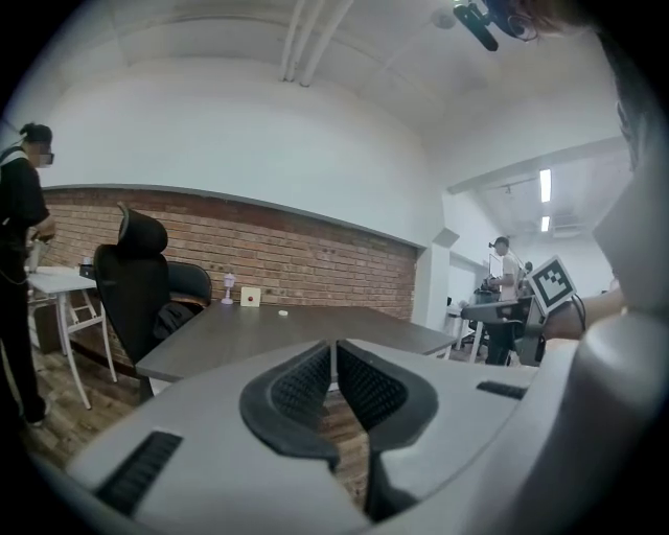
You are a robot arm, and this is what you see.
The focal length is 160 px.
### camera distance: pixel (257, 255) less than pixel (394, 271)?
Yes

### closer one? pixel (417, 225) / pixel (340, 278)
pixel (340, 278)

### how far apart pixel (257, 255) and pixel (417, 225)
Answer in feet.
5.2

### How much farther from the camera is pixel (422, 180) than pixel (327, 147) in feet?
1.8

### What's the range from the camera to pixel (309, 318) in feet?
2.8

